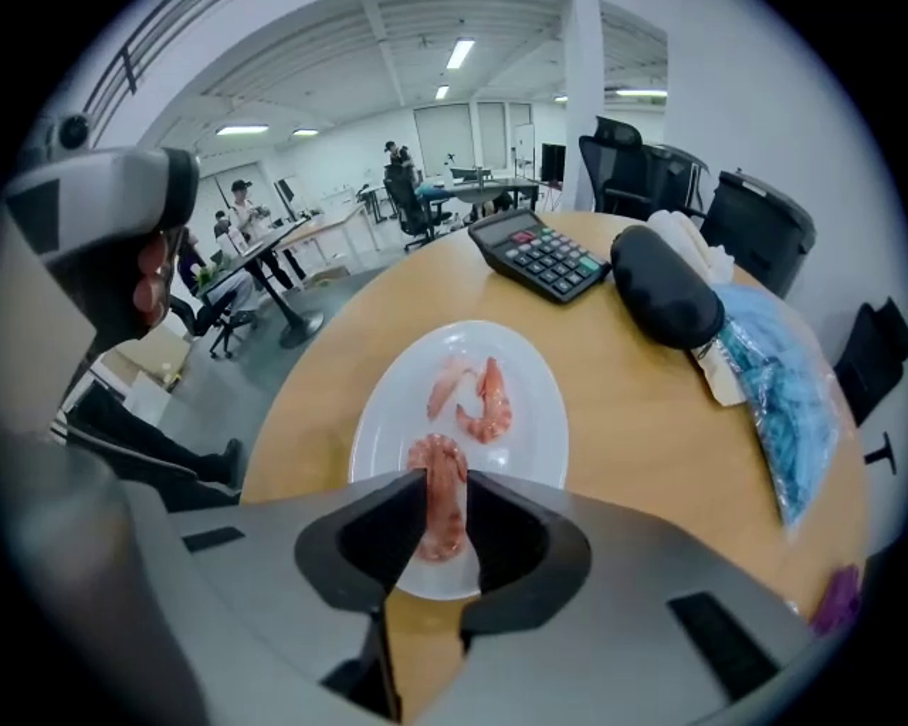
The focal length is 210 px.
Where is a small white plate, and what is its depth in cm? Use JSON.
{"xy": [531, 453], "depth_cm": 11.4}
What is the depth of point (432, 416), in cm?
13.8
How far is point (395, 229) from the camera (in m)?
3.168
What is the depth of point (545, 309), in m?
0.191
